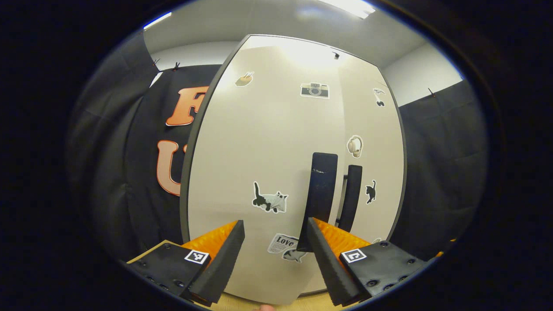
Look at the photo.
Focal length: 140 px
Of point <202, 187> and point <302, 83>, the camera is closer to point <202, 187>.
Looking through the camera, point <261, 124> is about 0.237 m away.
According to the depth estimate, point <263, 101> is 0.248 m from the camera.
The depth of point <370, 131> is 0.257 m.
